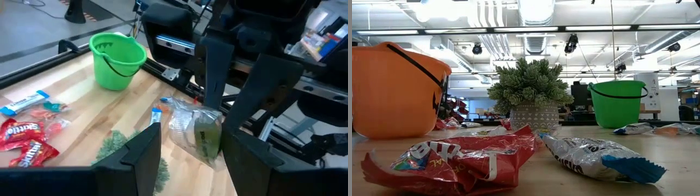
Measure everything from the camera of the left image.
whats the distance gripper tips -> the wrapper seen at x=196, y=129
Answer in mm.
~8 mm
